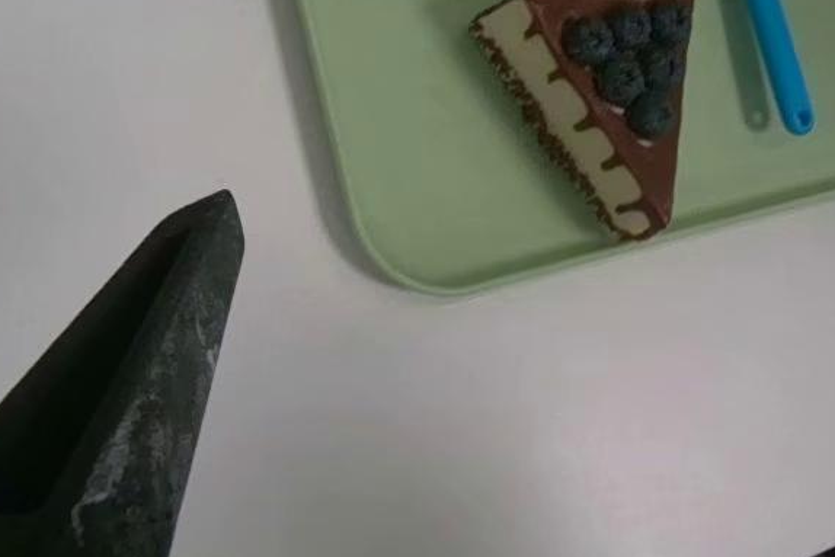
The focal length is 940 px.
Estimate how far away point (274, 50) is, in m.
0.311
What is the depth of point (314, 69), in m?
0.309
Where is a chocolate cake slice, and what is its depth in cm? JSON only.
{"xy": [582, 41], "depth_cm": 29.7}
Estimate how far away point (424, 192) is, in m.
0.327
